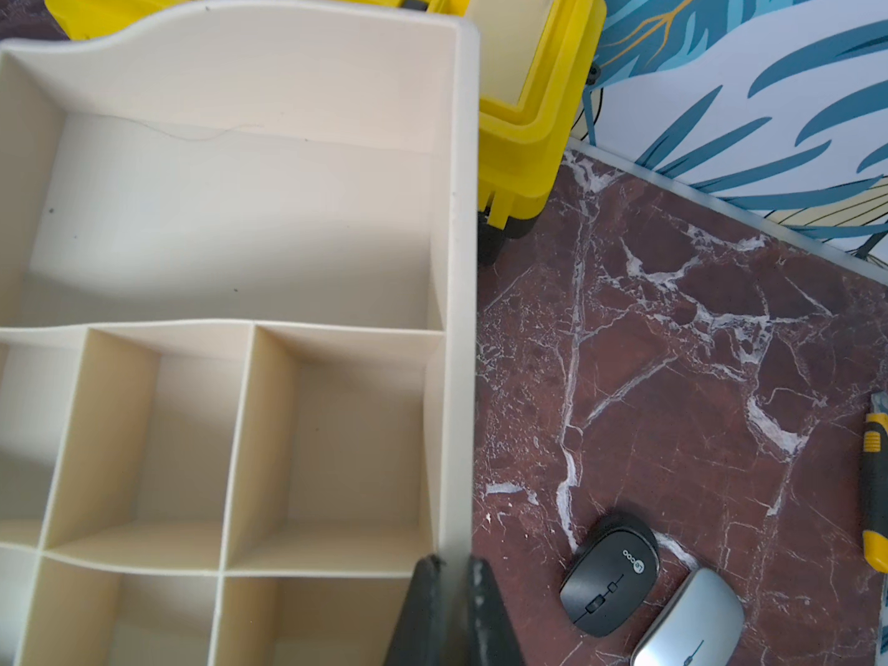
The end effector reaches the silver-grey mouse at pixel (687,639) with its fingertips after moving 7.8 inches right, 10.9 inches down and 5.8 inches forward.
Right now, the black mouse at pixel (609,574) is 12.5 inches from the gripper tips.
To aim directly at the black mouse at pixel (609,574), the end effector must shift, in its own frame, down.
